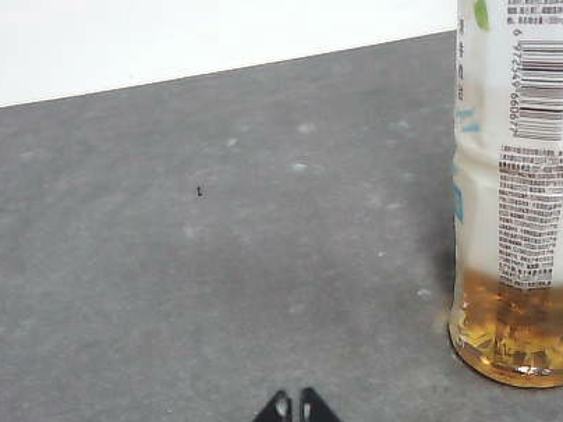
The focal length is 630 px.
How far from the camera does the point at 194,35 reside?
0.670m

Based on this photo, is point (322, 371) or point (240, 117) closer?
point (322, 371)

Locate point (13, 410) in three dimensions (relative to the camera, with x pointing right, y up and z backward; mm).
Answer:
(-125, -93, -294)

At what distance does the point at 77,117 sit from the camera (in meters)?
0.633

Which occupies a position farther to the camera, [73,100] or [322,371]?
[73,100]

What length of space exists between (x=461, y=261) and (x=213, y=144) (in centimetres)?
30.8

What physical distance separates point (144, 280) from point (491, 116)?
0.226 m

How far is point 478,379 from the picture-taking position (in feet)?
0.883

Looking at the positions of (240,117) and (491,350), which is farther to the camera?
(240,117)

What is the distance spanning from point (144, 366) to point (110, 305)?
0.059m

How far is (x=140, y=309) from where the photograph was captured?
13.70 inches

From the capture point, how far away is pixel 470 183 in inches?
9.43

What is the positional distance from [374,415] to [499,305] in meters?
0.069

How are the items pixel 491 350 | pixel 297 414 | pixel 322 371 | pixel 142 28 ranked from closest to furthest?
pixel 297 414 < pixel 491 350 < pixel 322 371 < pixel 142 28

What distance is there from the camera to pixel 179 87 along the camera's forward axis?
67.2 cm

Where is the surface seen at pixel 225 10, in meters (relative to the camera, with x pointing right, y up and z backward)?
(-0.057, 0.203, -0.663)

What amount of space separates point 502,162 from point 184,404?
170mm

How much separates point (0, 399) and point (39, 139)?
34.1 cm

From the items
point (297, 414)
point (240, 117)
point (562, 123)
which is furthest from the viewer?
point (240, 117)

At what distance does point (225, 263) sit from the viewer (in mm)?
375

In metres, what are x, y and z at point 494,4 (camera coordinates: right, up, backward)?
(0.067, 0.065, -0.205)

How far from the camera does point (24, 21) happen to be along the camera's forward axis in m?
0.645

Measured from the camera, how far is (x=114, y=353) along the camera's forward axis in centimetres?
31.9
